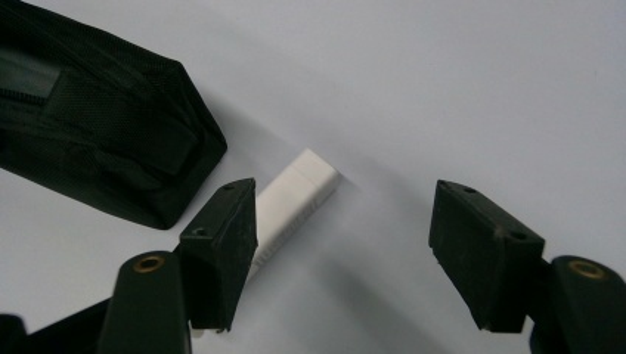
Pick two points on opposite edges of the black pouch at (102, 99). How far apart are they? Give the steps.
Physical size ~ 5.9 cm
Endpoints: (64, 193), (126, 43)
Size in the image = sqrt((126 - 64)**2 + (193 - 43)**2) = 162 px
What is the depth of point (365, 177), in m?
0.161
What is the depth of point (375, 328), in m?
0.136
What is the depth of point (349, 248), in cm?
14.9
